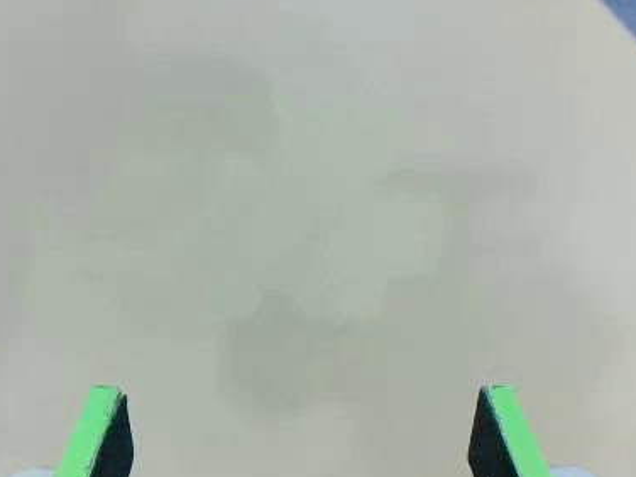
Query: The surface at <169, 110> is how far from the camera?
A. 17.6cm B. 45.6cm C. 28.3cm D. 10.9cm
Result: C. 28.3cm
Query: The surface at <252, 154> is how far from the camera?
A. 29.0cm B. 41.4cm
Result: A. 29.0cm
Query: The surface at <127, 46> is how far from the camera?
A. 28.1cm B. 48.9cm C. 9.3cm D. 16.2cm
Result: A. 28.1cm
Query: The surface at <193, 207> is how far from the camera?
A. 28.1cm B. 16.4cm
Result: A. 28.1cm
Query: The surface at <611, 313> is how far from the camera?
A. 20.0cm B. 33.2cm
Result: B. 33.2cm
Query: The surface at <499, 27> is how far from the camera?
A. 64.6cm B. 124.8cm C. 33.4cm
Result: C. 33.4cm
